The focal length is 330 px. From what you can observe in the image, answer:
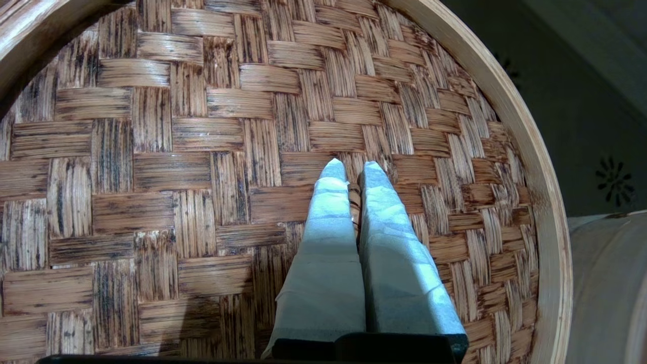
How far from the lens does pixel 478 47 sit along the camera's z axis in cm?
17.3

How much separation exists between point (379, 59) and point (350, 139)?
1.87 inches

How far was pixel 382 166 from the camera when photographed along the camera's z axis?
14.6cm

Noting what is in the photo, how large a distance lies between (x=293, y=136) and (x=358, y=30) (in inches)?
2.69

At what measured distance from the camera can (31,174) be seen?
0.105 m

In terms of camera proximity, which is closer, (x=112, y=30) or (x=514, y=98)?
(x=112, y=30)

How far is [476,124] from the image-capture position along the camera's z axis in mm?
172

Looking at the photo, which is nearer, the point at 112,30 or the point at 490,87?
the point at 112,30

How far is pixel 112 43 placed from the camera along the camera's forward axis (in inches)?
4.80

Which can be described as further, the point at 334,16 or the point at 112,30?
the point at 334,16

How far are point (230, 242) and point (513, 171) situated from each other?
14.8 cm

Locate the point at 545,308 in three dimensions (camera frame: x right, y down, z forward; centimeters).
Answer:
(10.9, 6.0, 16.1)

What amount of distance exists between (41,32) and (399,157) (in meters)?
0.142

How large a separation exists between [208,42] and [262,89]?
0.029 metres

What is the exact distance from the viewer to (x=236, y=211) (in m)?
0.123

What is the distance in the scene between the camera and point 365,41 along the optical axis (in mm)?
161

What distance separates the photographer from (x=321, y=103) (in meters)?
0.146

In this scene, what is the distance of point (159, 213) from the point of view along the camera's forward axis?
0.376ft

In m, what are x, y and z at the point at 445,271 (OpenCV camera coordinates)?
(0.054, 0.038, 0.146)

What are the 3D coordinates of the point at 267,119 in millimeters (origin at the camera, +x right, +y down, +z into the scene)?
(-23, -28, 135)
